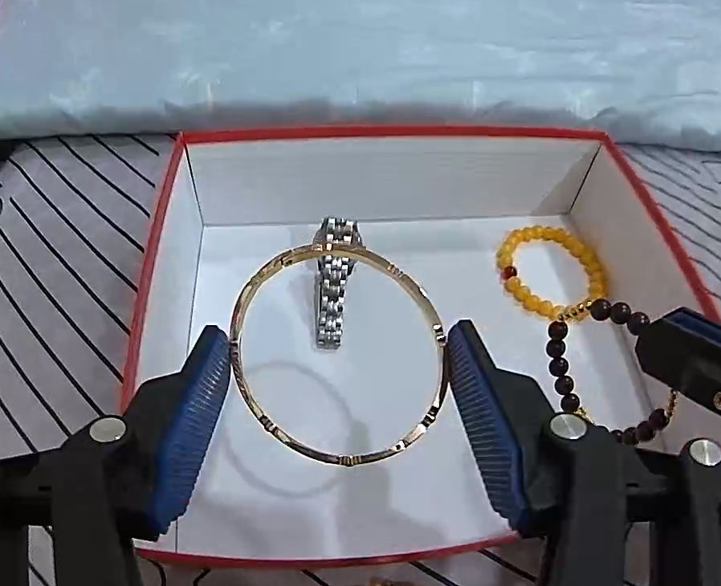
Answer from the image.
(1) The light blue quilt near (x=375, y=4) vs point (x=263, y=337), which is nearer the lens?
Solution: point (x=263, y=337)
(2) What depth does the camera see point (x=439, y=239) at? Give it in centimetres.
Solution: Its depth is about 27.0cm.
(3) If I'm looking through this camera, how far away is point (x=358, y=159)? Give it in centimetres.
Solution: Maybe 23.6cm.
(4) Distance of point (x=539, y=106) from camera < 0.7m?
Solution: Yes.
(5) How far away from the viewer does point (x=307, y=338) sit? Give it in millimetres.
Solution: It's roughly 231mm from the lens.
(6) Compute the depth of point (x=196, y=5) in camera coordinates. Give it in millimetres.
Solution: 342mm from the camera.
